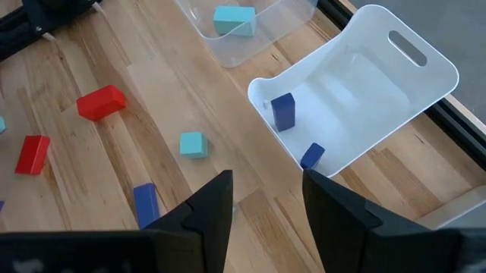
How far do the fingertips need to slide left or right to match up with the purple block seen at [284, 102], in inches?
=> Right by 1.2 inches
What is the forward (approach-axis) distance from the jaw tips to the teal cube seen at [193, 144], in inches?
=> 8.2 inches
What is the remaining forward travel for the fingers to reach the red block seen at [103, 101], in inches?
=> 10.6 inches
By how much should the gripper move forward to bring its tips level with the purple block seen at [284, 102], in inches?
=> 6.8 inches
